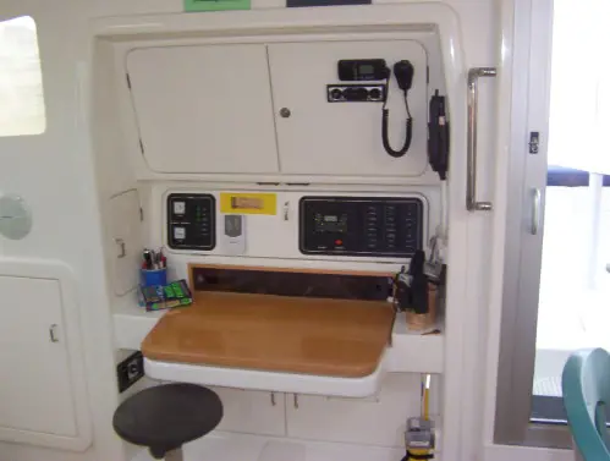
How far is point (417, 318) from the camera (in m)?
1.961
